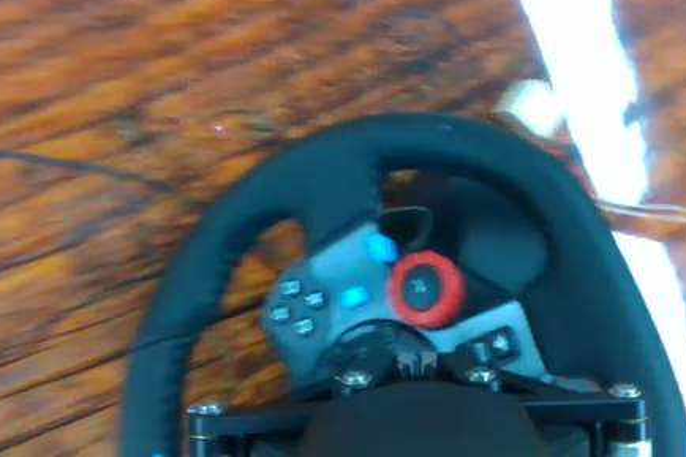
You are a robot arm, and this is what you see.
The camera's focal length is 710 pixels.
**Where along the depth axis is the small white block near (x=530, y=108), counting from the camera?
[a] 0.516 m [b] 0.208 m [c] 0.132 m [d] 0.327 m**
[a]

